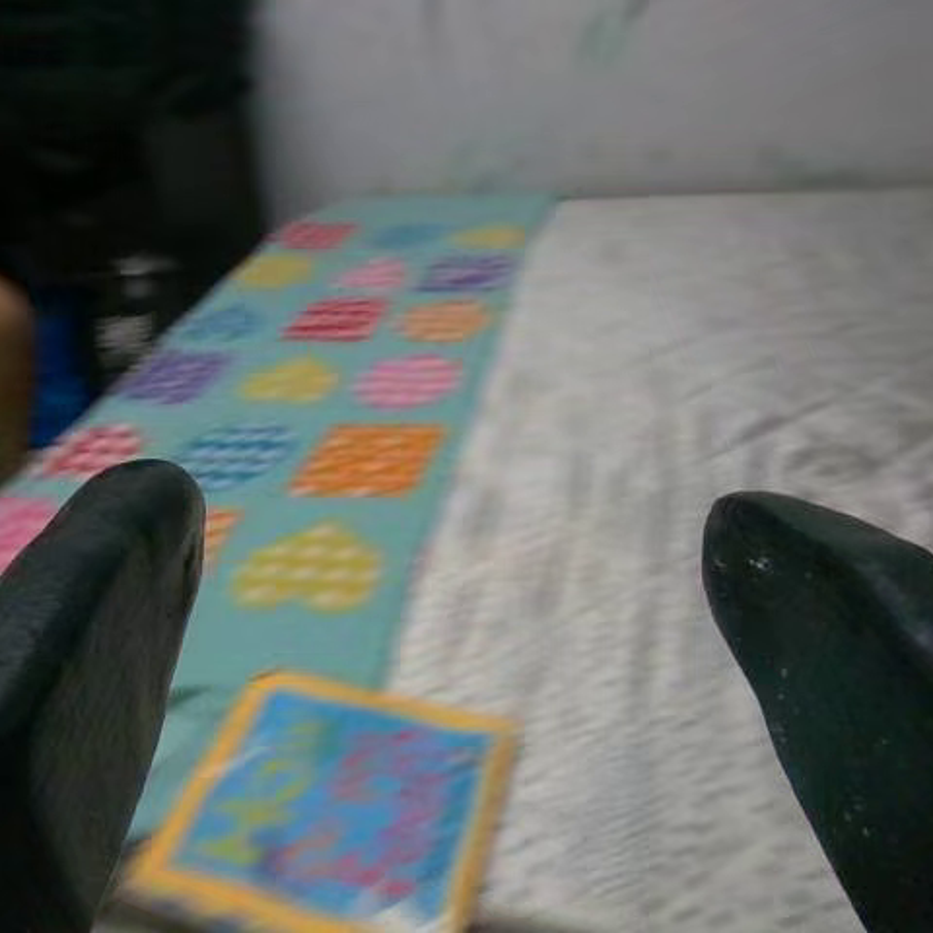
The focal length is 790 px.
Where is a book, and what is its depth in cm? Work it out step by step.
Location: (345, 830)
Edges: (189, 780), (489, 848)
Apparent size = √((489 − 189)² + (848 − 780)²) = 308 px
Actual size ≈ 18.8 cm
Depth = focal length × actual size ÷ apparent size = 790 × 18.8 ÷ 308 = 48.2 cm
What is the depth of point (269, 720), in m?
0.52
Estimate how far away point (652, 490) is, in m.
0.70
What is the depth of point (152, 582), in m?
0.08
